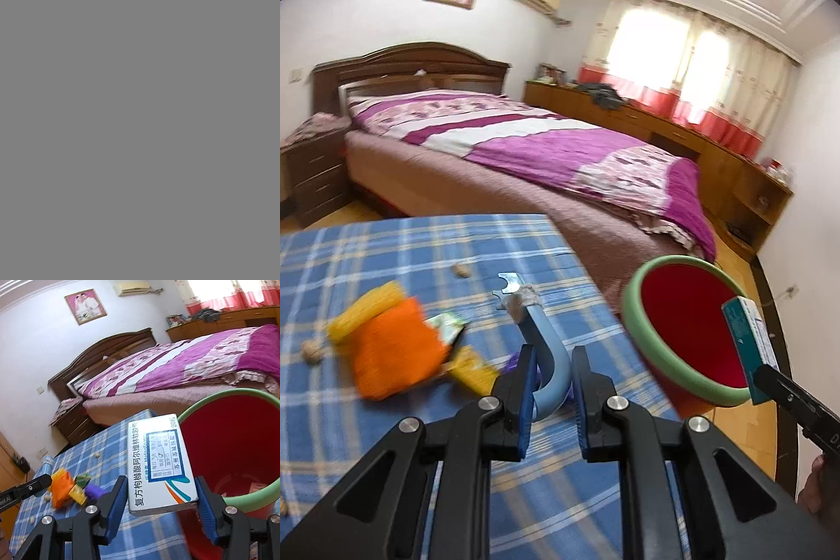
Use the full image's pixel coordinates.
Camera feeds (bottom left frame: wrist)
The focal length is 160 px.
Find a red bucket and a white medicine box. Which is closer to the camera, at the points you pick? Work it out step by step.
Red bucket: at (237, 446), depth ≈ 36.9 cm
White medicine box: at (160, 463), depth ≈ 12.1 cm
Compare the depths: 12.1 < 36.9
Closer to the camera: white medicine box
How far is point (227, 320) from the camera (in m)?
2.010
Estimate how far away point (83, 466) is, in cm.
39.6
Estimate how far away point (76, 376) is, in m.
1.829
